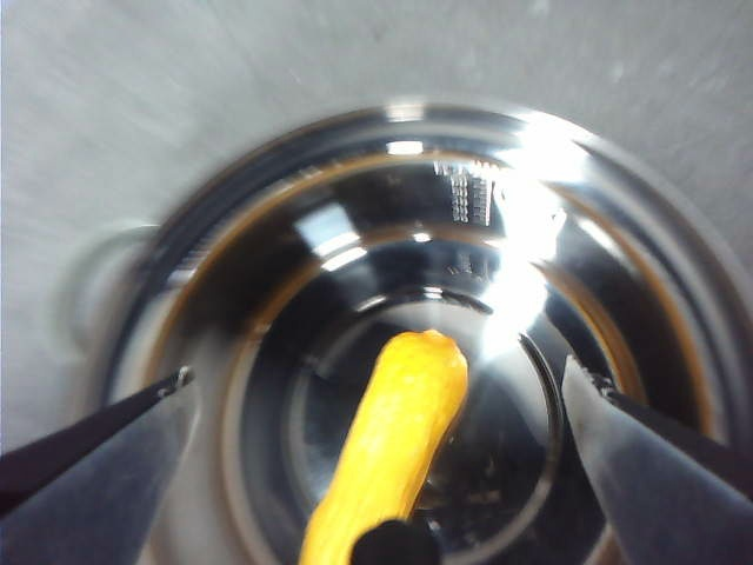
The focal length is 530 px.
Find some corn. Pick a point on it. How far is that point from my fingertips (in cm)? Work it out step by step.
Where the fingertips would meet: at (385, 383), depth ≈ 13.4 cm
Corn: at (394, 441), depth ≈ 21.0 cm
Ahead = object depth − fingertip depth = 21.0 − 13.4 = 7.6 cm
Right of the fingertips ≈ 0.4 cm
Down from the fingertips ≈ 3.8 cm
Straight-line distance = √(ahead² + right² + down²) = √(7.6² + 0.4² + 3.8²) = 8.5 cm
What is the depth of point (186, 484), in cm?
20.0
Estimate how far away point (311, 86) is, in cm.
38.8
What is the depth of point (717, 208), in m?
0.310
